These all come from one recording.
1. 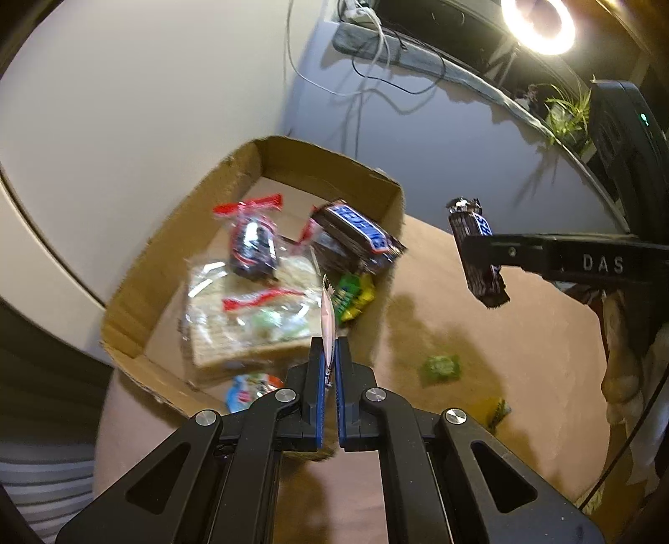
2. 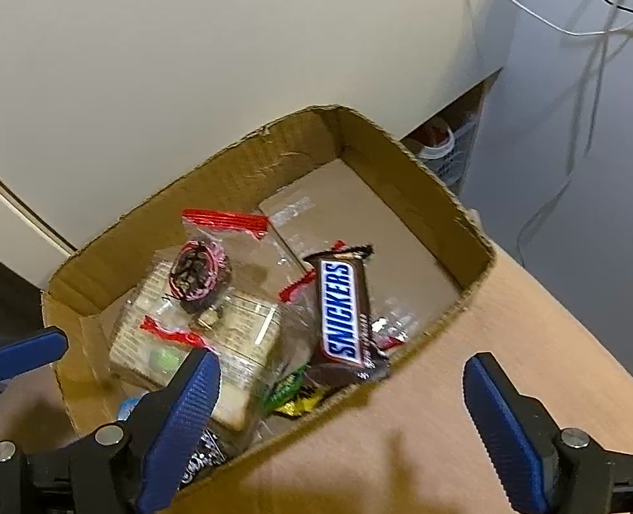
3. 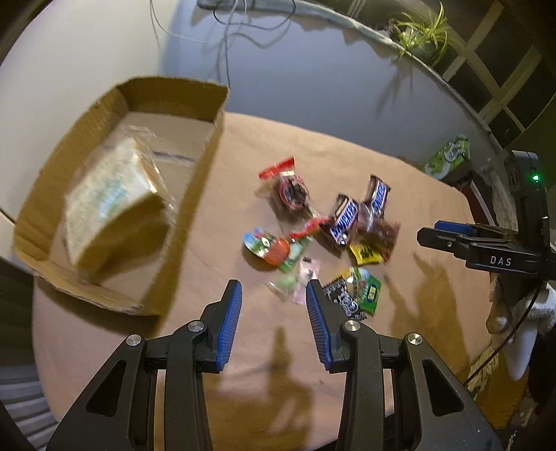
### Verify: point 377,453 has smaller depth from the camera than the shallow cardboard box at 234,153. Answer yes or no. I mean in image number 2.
Yes

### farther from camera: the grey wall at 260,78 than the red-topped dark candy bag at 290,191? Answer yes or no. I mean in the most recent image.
Yes

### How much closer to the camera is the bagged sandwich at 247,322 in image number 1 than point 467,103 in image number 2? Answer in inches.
18.9

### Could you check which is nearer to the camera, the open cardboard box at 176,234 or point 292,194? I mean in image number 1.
open cardboard box at 176,234

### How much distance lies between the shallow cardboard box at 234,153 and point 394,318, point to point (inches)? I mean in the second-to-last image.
6.1

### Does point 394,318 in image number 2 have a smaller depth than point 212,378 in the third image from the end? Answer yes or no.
No

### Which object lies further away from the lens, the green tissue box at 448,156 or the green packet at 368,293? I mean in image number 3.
green tissue box

